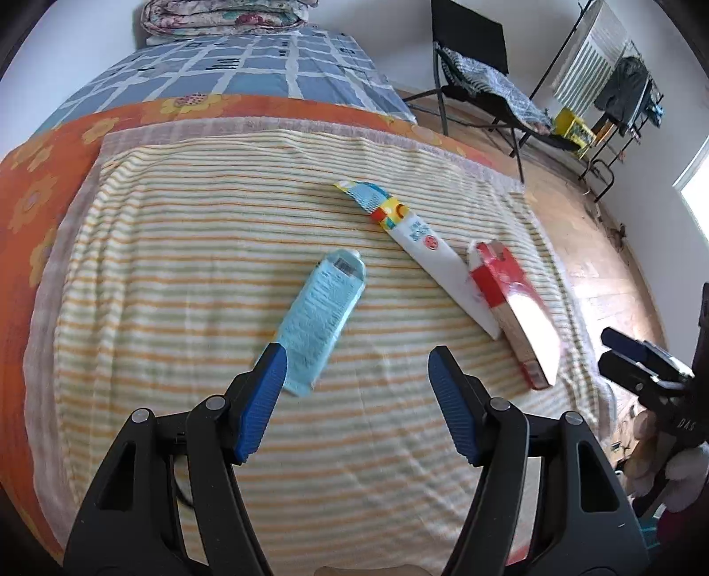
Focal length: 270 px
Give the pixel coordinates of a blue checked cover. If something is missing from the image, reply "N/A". (248,67)
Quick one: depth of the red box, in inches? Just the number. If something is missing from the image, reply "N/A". 8.1
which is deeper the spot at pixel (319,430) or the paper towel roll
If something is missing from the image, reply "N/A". N/A
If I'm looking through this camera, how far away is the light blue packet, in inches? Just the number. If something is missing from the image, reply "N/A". 6.8
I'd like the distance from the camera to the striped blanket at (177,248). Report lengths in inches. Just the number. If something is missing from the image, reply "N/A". 6.7
